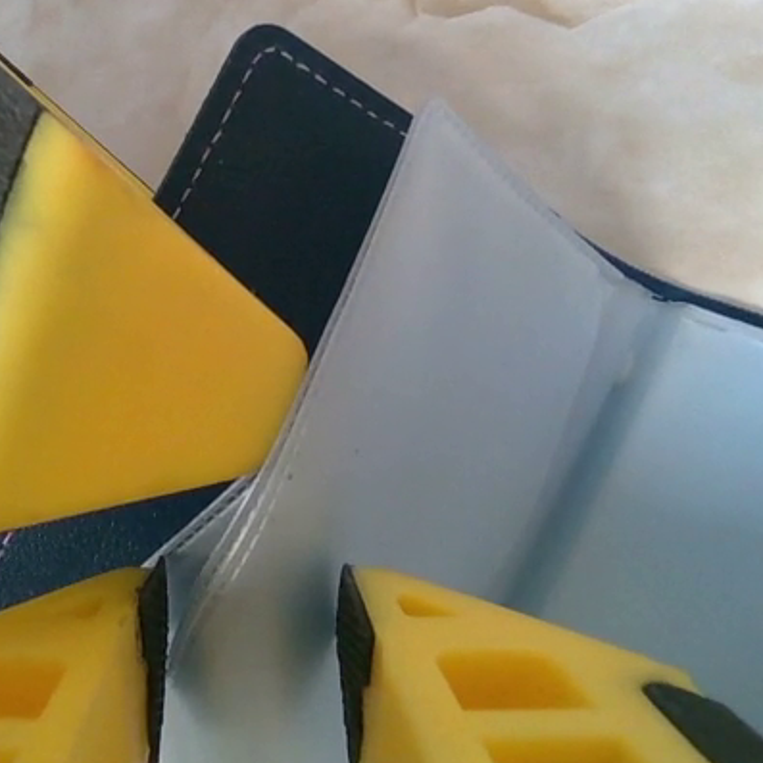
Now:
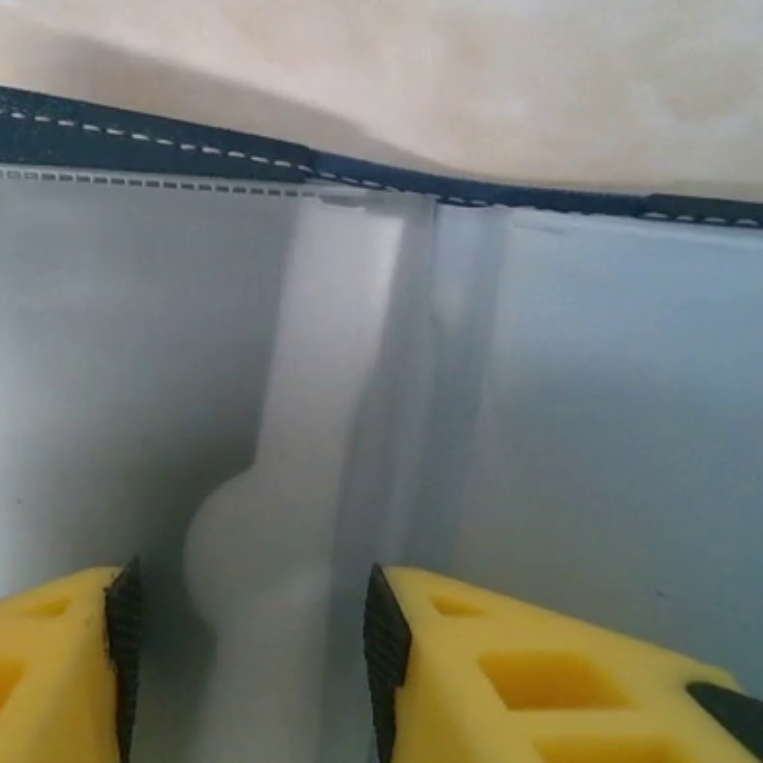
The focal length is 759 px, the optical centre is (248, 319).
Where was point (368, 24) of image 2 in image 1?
[558, 119]
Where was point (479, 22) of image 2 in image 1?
[644, 124]
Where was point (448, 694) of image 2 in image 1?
on the gripper
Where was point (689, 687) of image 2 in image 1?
on the gripper
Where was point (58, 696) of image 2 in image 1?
on the gripper
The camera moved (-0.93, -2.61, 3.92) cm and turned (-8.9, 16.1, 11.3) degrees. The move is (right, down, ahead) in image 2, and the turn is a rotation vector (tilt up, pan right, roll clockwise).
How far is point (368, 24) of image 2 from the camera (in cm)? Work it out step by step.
In image 1: (558, 119)
Lens distortion: small
With the camera's turn undone = (558, 119) rotated by (8.9, -16.1, -11.3) degrees = (286, -33)
Disparity in x = 286 - 368 = -82 px
Pixels from centre = 286 - 248 = 38 px
Depth = (focal length * move right - pixels from centre * move ahead) / disparity = (759 * (-0.93) - 38 * 3.92) / (-82) = (-705.87 - 148.96) / (-82) = -854.83 / (-82) = 10.4 cm
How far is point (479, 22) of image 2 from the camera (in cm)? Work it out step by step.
In image 1: (644, 124)
Lens distortion: small
With the camera's turn undone = (644, 124) rotated by (8.9, -16.1, -11.3) degrees = (363, -35)
Disparity in x = 363 - 479 = -116 px
Pixels from centre = 363 - 248 = 115 px
Depth = (focal length * move right - pixels from centre * move ahead) / disparity = (759 * (-0.93) - 115 * 3.92) / (-116) = (-705.87 - 450.8) / (-116) = -1156.67 / (-116) = 10.0 cm
